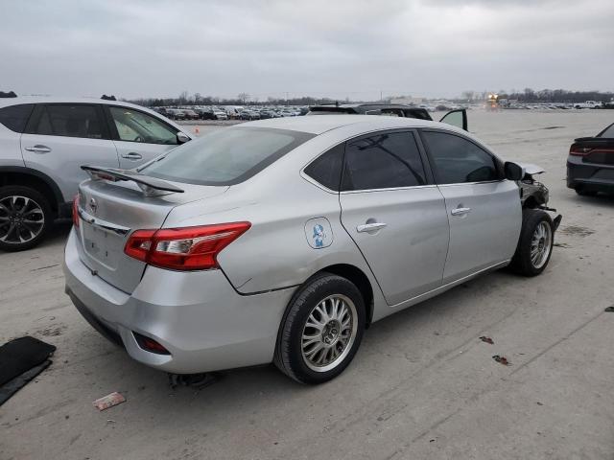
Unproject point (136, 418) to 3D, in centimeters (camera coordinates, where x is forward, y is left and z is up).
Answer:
(277, 96, -106)

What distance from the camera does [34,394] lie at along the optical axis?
2977mm

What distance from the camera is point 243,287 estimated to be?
8.29 ft

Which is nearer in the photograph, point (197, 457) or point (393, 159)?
point (197, 457)

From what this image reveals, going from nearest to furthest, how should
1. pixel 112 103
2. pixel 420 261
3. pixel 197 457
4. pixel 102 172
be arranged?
pixel 197 457, pixel 102 172, pixel 420 261, pixel 112 103

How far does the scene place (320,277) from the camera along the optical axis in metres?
2.88

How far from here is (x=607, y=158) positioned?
25.4 ft

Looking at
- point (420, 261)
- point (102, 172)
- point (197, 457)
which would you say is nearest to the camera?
point (197, 457)

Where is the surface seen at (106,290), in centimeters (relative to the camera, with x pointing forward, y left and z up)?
(275, 111, -34)

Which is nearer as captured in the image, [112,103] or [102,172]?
[102,172]

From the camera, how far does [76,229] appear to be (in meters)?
3.29

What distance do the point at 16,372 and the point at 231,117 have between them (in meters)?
56.7

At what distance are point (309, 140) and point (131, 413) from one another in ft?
6.33

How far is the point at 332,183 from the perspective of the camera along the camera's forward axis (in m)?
3.03

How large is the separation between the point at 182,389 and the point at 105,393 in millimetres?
463

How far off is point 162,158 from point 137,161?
288cm

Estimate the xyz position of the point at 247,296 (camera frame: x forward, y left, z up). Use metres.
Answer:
(2.55, 0.31, -0.34)

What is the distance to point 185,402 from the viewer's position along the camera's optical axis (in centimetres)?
292

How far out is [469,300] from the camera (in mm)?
4375

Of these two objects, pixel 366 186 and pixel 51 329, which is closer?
pixel 366 186

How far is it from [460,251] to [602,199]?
21.2 ft

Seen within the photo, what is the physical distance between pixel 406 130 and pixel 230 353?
2078mm

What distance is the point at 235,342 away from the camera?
2.58 meters
